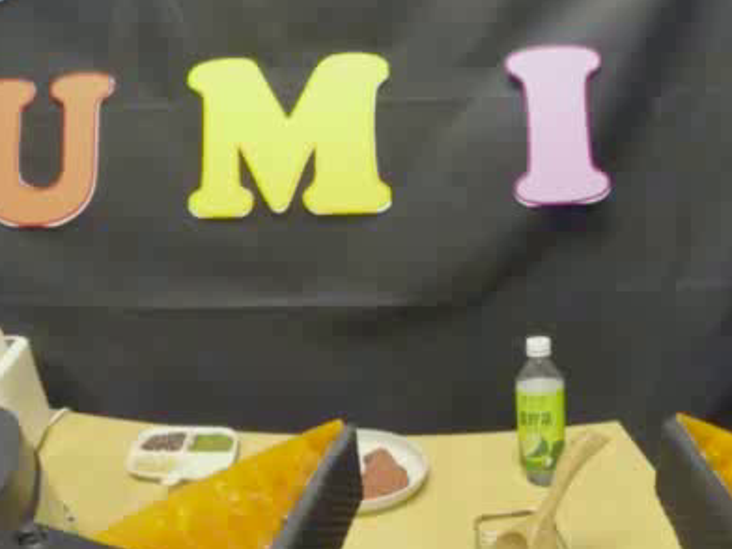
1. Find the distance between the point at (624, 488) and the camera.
66.6cm from the camera.
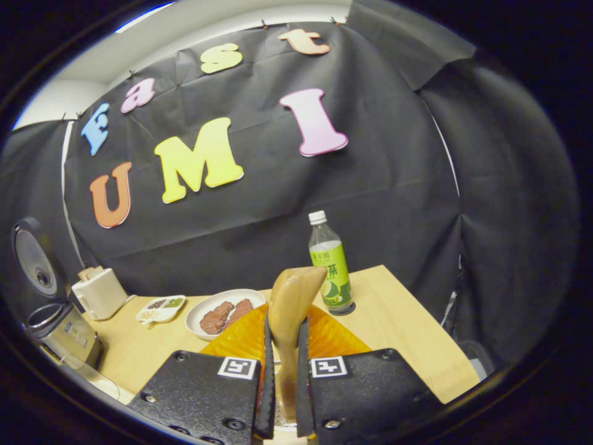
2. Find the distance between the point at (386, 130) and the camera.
56.1cm from the camera.
